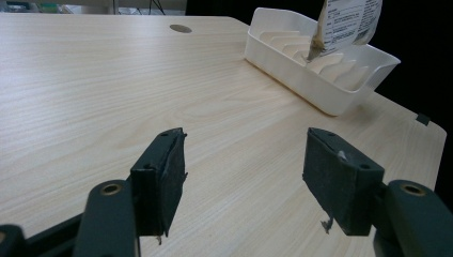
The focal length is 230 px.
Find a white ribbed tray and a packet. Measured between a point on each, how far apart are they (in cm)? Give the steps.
White ribbed tray: at (336, 81), depth: about 34.4 cm
Packet: at (348, 18), depth: about 30.8 cm
Difference in the image plane: about 7.7 cm
Depth difference = 34.4 - 30.8 = 3.6 cm
Distance = sqrt(difference in the image plane^2 + depth difference^2) = sqrt(7.7^2 + 3.6^2) = 8.5 cm
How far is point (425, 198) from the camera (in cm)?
6.0
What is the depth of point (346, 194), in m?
0.07
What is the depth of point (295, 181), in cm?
24.2
